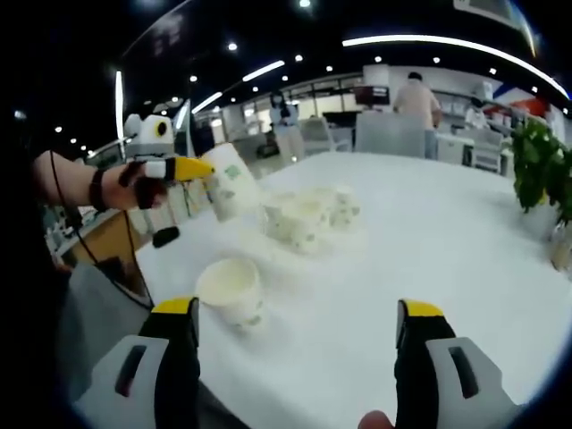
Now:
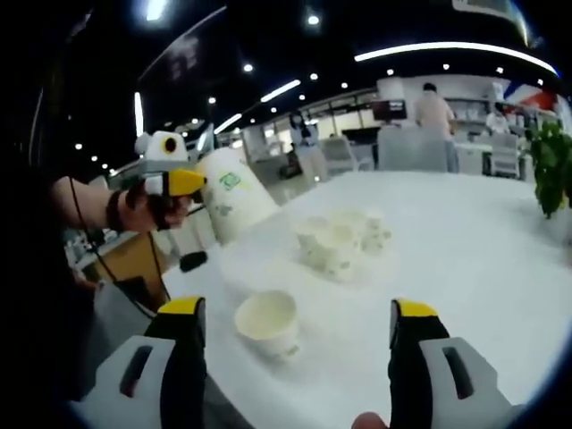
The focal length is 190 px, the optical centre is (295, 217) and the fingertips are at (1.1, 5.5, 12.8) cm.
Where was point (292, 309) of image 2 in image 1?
[252, 277]
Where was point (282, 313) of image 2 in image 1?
[242, 280]
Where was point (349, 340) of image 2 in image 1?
[312, 312]
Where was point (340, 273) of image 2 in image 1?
[305, 246]
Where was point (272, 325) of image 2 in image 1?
[231, 292]
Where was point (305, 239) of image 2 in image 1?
[272, 211]
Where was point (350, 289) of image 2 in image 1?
[315, 261]
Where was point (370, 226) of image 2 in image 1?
[338, 201]
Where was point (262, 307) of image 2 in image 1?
[223, 274]
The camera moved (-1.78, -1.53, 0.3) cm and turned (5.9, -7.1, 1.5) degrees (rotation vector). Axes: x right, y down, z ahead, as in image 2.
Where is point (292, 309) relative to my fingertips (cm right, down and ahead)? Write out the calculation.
In image 1: (252, 277)
Lens distortion: too large to triangulate
Depth by eye ≈ 18.7 cm
Right of the camera ≈ -0.3 cm
Down from the camera ≈ 9.9 cm
From the fingertips = (right, down, depth) − fingertips = (-0.3, 9.9, 18.7) − (1.1, 5.5, 12.8) = (-1.4, 4.4, 5.9) cm
Would the fingertips close on that exact spot? no
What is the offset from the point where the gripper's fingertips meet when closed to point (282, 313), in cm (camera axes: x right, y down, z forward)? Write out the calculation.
In image 1: (242, 280)
Lens distortion: too large to triangulate
Depth by eye ≈ 18.7 cm
Right of the camera ≈ -1.4 cm
Down from the camera ≈ 10.4 cm
From the fingertips = (right, down, depth) − fingertips = (-1.4, 10.4, 18.7) − (1.1, 5.5, 12.8) = (-2.5, 4.9, 5.9) cm
Would the fingertips close on that exact spot? no
